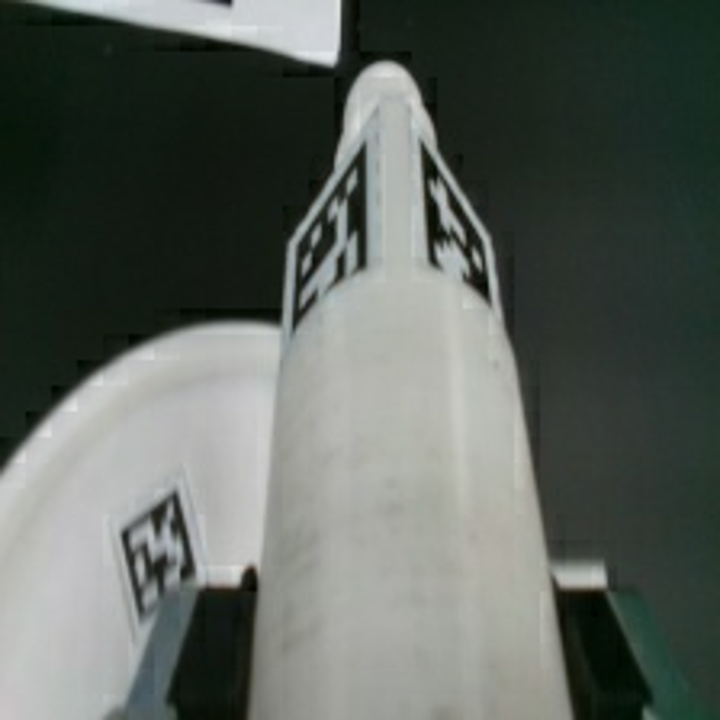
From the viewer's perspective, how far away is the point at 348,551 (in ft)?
0.276

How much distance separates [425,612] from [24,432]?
0.165 m

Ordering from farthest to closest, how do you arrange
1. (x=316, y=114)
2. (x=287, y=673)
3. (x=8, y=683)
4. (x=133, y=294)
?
(x=316, y=114) > (x=133, y=294) > (x=8, y=683) > (x=287, y=673)

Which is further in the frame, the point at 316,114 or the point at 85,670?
the point at 316,114

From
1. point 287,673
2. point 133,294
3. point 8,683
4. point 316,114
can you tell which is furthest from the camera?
point 316,114

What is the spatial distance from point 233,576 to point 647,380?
0.589 feet

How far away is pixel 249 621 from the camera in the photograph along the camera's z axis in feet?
0.331

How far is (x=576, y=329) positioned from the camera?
22.3 cm

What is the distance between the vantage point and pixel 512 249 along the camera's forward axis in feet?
0.745

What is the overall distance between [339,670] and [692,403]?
0.684 feet

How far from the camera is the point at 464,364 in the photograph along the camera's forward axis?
9.9cm

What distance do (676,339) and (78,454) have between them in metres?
0.246

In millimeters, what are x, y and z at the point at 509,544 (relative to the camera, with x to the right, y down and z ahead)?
(25, 19, 89)

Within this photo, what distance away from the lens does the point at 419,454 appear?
8.9cm

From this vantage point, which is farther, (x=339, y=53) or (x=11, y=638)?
(x=339, y=53)

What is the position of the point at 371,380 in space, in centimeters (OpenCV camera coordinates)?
(0.1, 0.3, 9.5)

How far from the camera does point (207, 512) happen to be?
0.588ft

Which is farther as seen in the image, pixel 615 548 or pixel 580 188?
pixel 580 188

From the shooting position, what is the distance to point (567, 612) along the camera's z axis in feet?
0.337

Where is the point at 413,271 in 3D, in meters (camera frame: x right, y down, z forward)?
(0.010, -0.010, 0.104)

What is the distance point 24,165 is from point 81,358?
0.177ft

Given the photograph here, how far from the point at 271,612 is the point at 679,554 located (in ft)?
0.615

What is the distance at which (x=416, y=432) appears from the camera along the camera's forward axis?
0.091 metres
